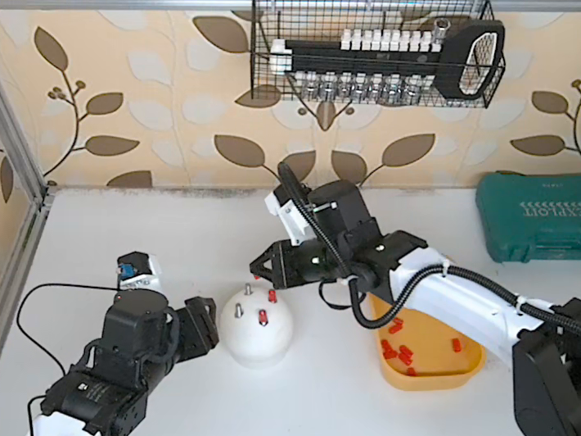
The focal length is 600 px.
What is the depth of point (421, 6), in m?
0.93
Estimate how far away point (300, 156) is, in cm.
120.5
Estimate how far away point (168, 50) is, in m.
1.03
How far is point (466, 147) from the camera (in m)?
1.19
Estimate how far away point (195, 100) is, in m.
1.10
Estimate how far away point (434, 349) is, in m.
0.99
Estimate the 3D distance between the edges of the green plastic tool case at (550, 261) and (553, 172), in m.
0.19
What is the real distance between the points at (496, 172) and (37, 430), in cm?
100.4
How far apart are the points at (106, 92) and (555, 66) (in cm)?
79.4
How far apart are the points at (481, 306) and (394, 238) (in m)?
0.16
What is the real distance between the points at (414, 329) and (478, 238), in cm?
25.7
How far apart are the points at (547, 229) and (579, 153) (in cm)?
21.1
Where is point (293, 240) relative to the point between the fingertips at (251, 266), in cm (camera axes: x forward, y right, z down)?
-8.4, 6.2, -3.8
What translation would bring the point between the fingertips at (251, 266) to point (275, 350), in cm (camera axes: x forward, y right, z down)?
1.2, 3.6, 12.8
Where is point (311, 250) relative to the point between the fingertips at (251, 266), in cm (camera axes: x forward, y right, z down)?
-10.3, 8.6, -2.5
